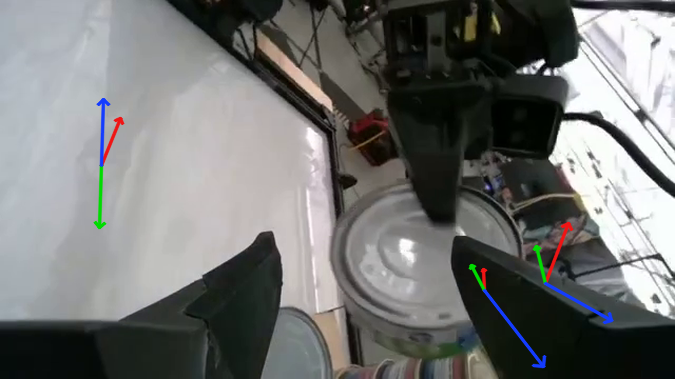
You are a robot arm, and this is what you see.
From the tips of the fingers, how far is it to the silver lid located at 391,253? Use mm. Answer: 50 millimetres
